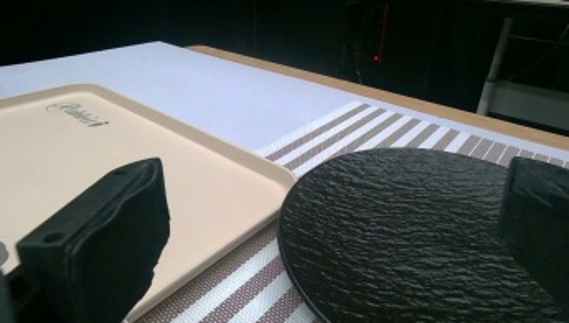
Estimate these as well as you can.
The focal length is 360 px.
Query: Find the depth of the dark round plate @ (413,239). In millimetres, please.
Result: Approx. 230 millimetres.
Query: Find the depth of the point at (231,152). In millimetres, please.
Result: Approx. 324 millimetres.
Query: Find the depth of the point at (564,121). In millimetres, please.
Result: Approx. 1356 millimetres.
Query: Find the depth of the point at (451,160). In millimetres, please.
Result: Approx. 291 millimetres.
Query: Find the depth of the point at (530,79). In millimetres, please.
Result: Approx. 1458 millimetres.
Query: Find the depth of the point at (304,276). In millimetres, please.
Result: Approx. 188 millimetres.
